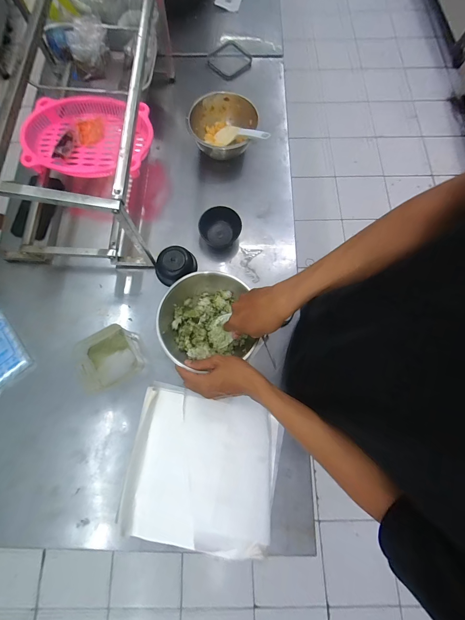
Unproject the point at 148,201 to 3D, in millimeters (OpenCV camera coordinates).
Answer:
(-233, -297, 725)

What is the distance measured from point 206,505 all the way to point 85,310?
0.45m

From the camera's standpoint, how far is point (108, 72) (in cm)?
67.5

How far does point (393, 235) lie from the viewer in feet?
1.09

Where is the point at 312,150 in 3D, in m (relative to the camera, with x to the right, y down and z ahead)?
(0.493, -1.002, 1.715)

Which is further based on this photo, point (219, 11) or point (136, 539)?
point (219, 11)

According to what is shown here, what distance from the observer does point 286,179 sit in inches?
26.94

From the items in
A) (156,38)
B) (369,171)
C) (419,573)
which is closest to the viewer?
(419,573)

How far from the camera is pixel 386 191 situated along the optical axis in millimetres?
1677

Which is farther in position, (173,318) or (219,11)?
(219,11)

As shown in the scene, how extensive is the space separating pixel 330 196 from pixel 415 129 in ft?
2.33

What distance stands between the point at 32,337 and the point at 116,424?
0.25 metres

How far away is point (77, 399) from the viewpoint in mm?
532

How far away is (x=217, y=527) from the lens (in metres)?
0.49

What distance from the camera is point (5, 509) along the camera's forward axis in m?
0.46

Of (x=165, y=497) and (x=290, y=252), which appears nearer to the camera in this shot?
(x=165, y=497)

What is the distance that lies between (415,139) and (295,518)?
2.13 metres

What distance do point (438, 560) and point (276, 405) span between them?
21.0 centimetres

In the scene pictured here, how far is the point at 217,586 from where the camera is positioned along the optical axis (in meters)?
1.26

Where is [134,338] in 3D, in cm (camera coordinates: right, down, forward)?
(-20.7, 5.9, 56.5)

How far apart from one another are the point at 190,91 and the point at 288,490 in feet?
3.34

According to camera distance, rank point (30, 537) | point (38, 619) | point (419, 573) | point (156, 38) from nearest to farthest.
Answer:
point (419, 573)
point (30, 537)
point (156, 38)
point (38, 619)

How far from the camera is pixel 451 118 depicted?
68.78 inches
